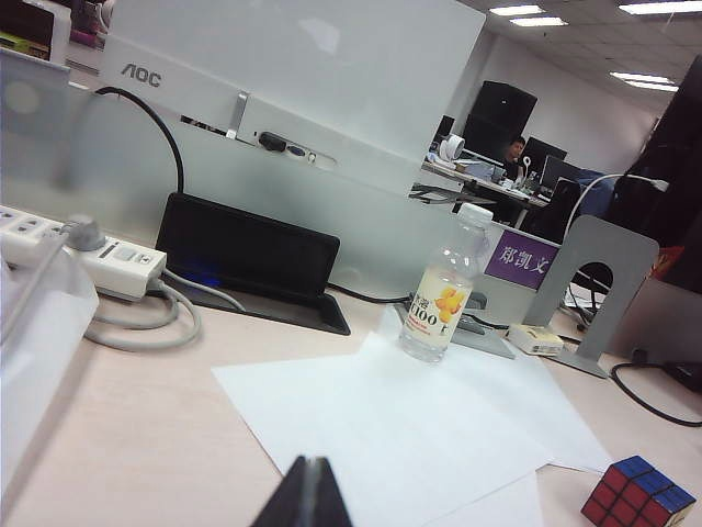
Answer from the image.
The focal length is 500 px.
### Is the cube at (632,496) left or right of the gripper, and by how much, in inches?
9.4 inches to the right, roughly.

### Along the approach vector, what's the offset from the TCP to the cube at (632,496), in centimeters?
Approximately 21.5 centimeters.

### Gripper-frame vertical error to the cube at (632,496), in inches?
Shift 11.8 inches down.

